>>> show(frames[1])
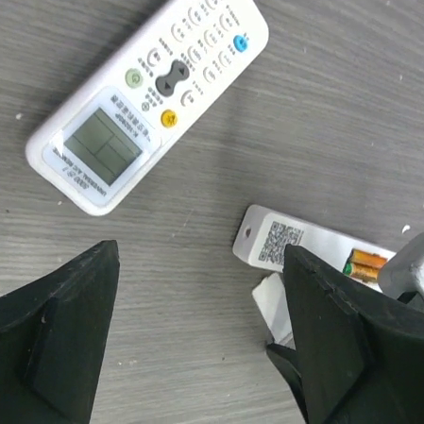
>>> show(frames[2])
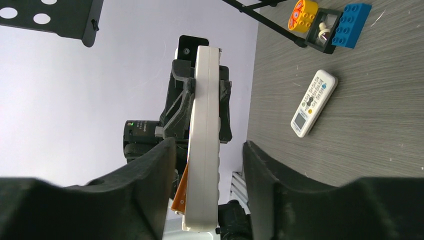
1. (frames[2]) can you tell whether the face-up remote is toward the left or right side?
right
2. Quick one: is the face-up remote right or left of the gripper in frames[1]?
left
